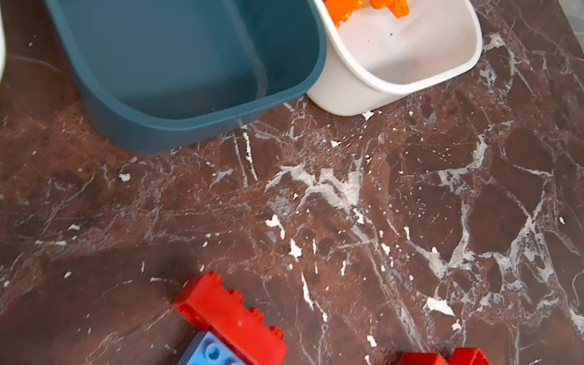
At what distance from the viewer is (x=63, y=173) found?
22.5cm

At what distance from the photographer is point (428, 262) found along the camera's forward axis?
0.354m

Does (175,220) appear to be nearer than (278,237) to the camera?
Yes

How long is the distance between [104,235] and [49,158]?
5.5cm

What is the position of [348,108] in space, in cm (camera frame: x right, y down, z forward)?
(4.1, -5.4, 33.0)

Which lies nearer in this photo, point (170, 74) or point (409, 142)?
point (170, 74)

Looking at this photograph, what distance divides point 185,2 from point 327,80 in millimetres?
122

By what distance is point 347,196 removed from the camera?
331 mm

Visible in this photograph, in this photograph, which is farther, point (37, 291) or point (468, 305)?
point (468, 305)

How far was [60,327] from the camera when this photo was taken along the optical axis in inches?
7.97

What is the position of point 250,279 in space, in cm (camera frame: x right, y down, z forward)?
(-3.0, 6.0, 26.9)

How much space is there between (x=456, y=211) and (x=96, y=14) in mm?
333

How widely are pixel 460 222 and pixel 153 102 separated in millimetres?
281

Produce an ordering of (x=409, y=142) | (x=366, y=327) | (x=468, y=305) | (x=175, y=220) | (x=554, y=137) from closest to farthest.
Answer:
1. (x=175, y=220)
2. (x=366, y=327)
3. (x=468, y=305)
4. (x=409, y=142)
5. (x=554, y=137)

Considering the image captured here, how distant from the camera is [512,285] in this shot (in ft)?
1.301

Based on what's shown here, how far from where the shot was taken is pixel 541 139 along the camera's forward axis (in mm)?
493

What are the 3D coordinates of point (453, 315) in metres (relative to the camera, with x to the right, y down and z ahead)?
(0.125, 0.100, 0.351)

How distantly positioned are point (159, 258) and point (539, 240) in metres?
0.370

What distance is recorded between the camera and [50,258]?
209mm

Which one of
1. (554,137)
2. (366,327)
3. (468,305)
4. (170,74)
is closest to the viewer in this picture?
(170,74)

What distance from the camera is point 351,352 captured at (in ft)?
0.961

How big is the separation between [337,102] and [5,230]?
24.2 centimetres

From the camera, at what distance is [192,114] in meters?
0.277
